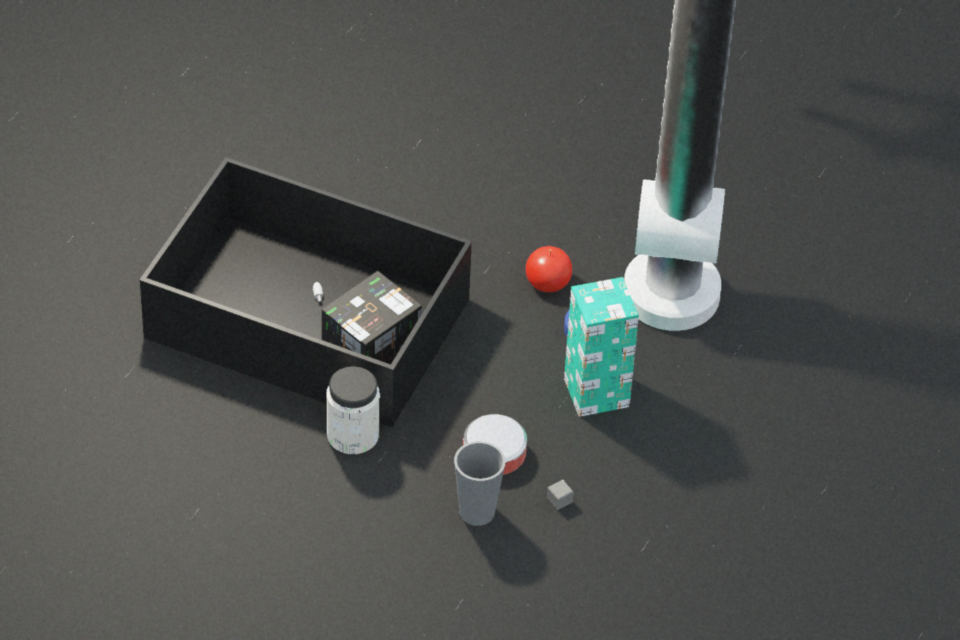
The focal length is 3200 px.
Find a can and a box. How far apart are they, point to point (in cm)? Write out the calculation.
Can: at (500, 437), depth ~ 429.9 cm
Box: at (601, 346), depth ~ 427.5 cm
Gap in the image plane ~ 18.2 cm
Depth gap = 429.9 - 427.5 = 2.4 cm
Straight-line distance = sqrt(gap in the image plane**2 + depth gap**2) = sqrt(18.2**2 + 2.4**2) = 18.4 cm
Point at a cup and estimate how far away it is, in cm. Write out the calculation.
Location: (478, 481)
Opposite edges: (479, 441), (479, 525)
Apparent size = 525 - 441 = 84 px
Physical size ~ 11.5 cm
Distance = focal length * physical size / apparent size = 3200 * 11.5 / 84 = 438.1 cm
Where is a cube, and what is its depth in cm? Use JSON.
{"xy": [560, 494], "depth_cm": 425.0}
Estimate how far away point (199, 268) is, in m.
4.53
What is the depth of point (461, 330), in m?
4.47
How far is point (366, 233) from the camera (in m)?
4.50
